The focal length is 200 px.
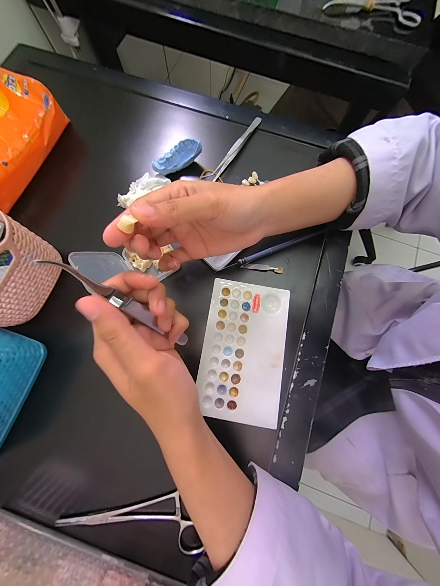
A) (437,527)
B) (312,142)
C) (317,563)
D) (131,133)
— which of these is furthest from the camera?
(131,133)

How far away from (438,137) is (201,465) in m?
0.38

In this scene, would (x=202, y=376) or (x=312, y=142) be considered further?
(x=312, y=142)

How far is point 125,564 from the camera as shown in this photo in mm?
187

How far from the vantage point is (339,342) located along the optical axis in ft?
1.19

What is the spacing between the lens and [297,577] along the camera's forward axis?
0.449 ft

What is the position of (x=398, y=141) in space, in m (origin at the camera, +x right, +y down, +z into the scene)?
(0.176, -0.150, 0.196)

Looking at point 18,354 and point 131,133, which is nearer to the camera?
point 18,354

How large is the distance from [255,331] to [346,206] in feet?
0.56

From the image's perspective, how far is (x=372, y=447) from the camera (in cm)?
31.6

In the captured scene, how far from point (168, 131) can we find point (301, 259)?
0.31 m

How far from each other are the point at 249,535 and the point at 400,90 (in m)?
0.52

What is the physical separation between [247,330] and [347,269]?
102.9cm

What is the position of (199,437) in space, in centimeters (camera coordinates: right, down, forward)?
(-1.5, 10.4, 14.2)

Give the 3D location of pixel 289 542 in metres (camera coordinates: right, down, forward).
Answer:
(0.051, 0.184, 0.146)

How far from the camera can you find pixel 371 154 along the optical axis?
197 mm

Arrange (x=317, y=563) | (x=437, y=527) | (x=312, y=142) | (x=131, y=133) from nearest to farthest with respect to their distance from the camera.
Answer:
1. (x=317, y=563)
2. (x=437, y=527)
3. (x=312, y=142)
4. (x=131, y=133)

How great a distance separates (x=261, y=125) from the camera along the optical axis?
304mm

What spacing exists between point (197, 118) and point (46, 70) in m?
0.26

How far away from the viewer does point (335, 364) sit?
14.84 inches

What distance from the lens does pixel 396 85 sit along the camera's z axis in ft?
0.86

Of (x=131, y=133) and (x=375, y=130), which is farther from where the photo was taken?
(x=131, y=133)

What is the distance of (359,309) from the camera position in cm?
35.5
